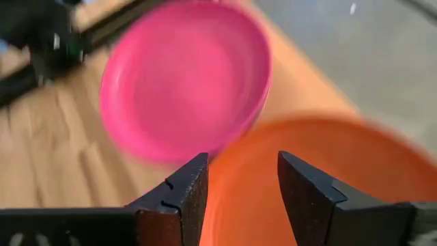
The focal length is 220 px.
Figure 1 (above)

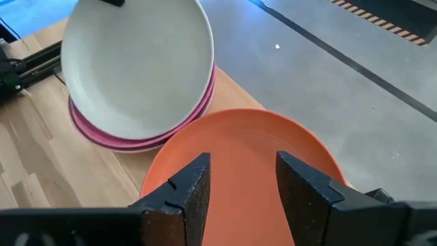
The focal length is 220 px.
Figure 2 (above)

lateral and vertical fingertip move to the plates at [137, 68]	13 cm to the left, 2 cm up
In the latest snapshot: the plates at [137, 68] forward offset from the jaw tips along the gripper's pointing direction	22 cm
